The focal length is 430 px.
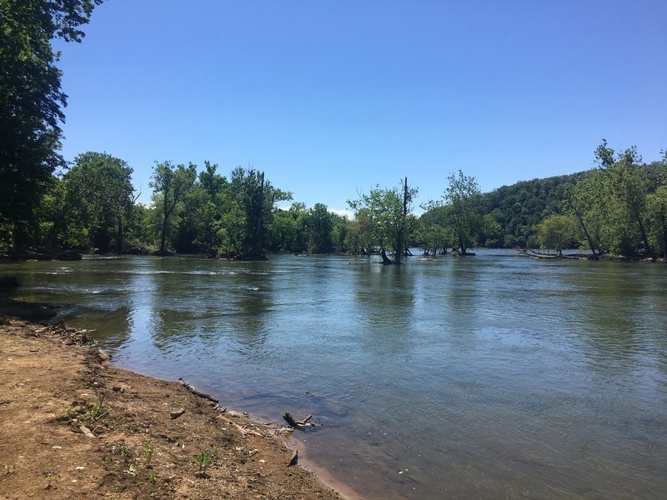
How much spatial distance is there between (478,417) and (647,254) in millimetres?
88363

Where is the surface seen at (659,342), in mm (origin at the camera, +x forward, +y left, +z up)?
(14203, -10831, -3057)

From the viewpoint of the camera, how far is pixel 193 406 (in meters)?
7.40

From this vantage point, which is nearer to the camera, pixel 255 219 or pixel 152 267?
pixel 152 267

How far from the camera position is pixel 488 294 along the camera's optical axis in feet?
93.1

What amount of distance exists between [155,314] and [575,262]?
7262 centimetres

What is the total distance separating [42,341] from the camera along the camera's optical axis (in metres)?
10.9

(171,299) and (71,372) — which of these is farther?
(171,299)

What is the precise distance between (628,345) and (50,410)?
15.6 meters

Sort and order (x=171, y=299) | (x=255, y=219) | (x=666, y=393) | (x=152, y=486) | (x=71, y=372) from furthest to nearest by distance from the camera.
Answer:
(x=255, y=219)
(x=171, y=299)
(x=666, y=393)
(x=71, y=372)
(x=152, y=486)

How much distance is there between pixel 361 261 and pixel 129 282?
165ft

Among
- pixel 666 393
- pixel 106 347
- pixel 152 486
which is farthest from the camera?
pixel 106 347

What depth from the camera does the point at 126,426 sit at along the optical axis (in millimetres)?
5758

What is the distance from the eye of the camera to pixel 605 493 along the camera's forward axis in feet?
18.2

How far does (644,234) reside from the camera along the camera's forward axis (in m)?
74.3

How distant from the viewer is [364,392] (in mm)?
9336

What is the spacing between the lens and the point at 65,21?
71.1 ft

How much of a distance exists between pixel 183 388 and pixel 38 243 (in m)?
64.6

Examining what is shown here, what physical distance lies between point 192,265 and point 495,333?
47.6 metres

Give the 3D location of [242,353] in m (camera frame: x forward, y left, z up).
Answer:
(12.48, 2.66, -3.03)

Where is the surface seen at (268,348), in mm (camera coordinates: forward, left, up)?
(13188, 1991, -3044)

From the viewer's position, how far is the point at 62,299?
72.7ft
